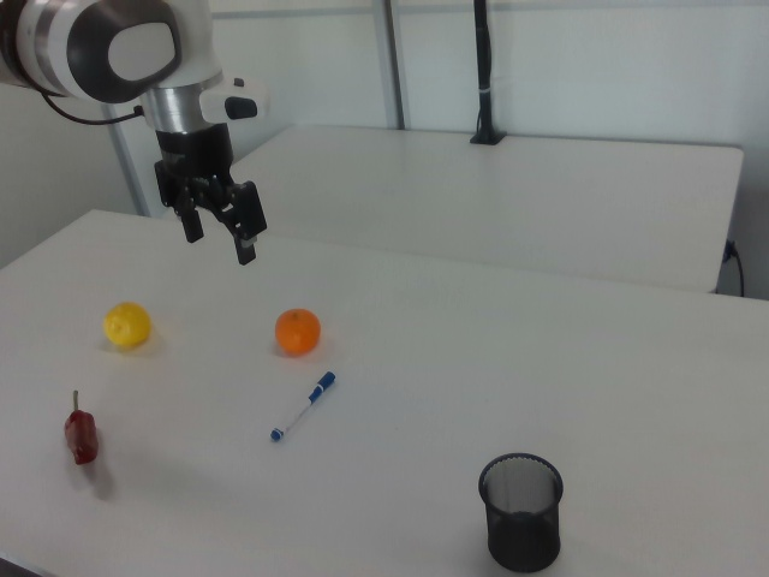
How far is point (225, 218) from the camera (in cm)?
81.4
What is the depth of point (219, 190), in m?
0.800
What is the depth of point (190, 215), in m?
0.883
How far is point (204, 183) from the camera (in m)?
0.809
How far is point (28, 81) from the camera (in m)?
0.678
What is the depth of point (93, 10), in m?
0.618
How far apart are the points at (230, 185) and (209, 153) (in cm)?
4.2
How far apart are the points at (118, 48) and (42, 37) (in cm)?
6.6
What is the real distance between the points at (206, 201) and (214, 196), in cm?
1.1
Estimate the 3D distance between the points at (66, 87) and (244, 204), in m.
0.214
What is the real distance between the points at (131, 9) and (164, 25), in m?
0.031
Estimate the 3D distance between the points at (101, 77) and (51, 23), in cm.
6.0
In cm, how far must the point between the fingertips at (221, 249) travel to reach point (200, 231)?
4.5
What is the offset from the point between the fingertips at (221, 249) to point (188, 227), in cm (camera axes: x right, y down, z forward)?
-4.2, -2.7, 0.5
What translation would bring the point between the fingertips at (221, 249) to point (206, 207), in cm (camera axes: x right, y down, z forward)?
-0.7, -4.5, -4.8
